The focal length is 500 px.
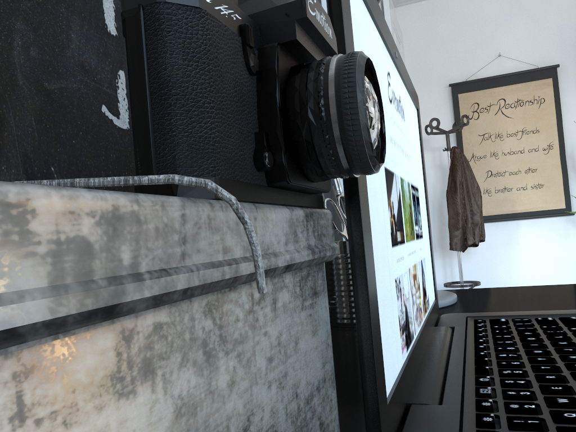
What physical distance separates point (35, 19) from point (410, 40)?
4093 millimetres

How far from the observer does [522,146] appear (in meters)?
3.82

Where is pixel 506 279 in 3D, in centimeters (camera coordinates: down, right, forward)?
(42, 171, 390)

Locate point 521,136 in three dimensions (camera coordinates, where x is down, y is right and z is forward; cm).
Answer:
(-68, 179, 382)

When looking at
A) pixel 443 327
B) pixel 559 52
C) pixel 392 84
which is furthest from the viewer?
pixel 559 52

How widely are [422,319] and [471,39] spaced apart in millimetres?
4059

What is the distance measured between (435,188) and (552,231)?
36.5 inches

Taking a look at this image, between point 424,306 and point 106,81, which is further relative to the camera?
point 106,81

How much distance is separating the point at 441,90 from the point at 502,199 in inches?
39.4

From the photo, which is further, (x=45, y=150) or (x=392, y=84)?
(x=45, y=150)

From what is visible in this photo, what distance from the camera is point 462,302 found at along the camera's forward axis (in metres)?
0.88

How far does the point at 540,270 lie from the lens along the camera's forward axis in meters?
3.82

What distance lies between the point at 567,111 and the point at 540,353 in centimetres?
393

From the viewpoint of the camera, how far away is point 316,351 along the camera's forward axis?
0.22 metres

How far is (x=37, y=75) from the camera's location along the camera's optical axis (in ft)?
1.58

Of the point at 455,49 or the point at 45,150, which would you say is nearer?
the point at 45,150

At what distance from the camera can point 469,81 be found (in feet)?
12.9

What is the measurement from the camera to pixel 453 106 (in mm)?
3989

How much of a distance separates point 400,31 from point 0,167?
11.8 ft

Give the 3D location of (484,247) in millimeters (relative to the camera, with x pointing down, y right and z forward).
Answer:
(179, 1555, 3956)

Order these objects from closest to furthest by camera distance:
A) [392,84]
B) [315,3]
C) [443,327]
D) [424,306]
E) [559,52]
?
[315,3] → [392,84] → [424,306] → [443,327] → [559,52]

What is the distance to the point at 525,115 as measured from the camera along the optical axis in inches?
150

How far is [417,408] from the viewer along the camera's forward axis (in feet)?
1.06
